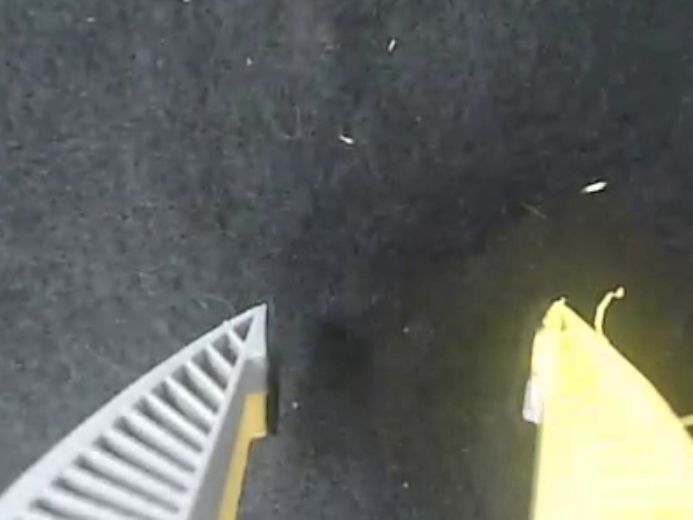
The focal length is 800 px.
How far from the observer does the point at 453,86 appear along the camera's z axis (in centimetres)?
12.8

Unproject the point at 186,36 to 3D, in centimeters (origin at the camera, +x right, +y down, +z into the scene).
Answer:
(-2.7, -3.7, 13.1)

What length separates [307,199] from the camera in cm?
13.3

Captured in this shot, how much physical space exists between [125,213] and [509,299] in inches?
2.62

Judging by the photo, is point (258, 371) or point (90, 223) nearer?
point (258, 371)

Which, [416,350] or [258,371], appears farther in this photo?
[416,350]

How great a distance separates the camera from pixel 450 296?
13.4 centimetres

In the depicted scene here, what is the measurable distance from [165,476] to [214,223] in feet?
0.175

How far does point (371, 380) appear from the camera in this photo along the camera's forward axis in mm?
137

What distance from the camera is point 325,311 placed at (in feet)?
0.447

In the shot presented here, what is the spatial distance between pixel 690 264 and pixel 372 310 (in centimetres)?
5.2

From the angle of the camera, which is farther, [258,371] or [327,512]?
[327,512]

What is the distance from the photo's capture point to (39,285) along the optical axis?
5.52 inches

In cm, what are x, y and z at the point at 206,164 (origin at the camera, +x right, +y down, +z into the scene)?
(-2.4, -1.6, 13.4)

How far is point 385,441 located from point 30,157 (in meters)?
0.078

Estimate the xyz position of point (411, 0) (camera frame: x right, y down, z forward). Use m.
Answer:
(0.010, -0.042, 0.127)

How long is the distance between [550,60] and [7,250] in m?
0.097

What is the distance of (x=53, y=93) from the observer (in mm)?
135

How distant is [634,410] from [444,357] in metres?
0.041

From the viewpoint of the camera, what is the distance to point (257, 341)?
0.383ft

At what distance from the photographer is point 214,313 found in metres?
0.138
